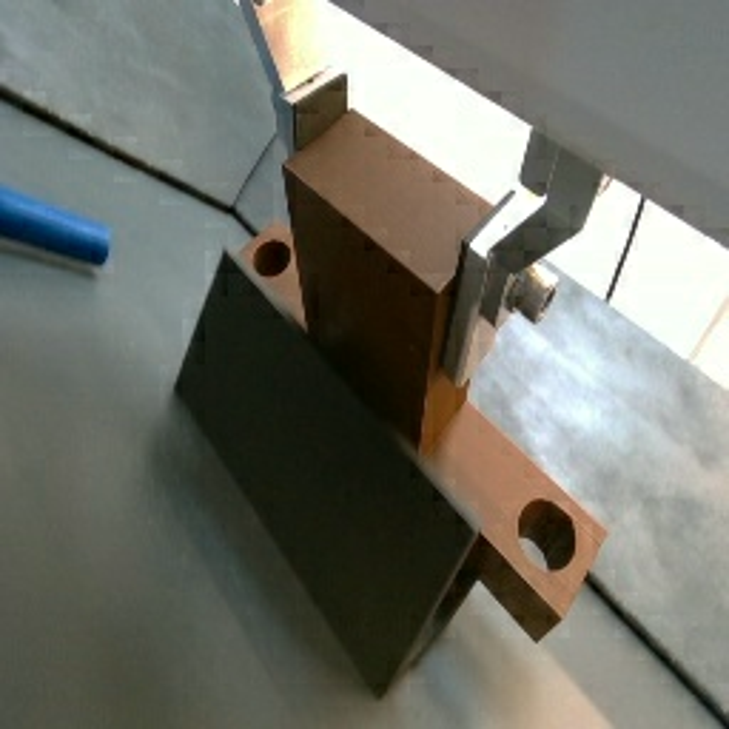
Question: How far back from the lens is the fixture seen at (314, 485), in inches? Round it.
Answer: Its depth is about 6 inches.

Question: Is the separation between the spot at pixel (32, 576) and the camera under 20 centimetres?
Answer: yep

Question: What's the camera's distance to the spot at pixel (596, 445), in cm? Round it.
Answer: 35 centimetres, roughly.

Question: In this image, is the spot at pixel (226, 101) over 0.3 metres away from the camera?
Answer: yep

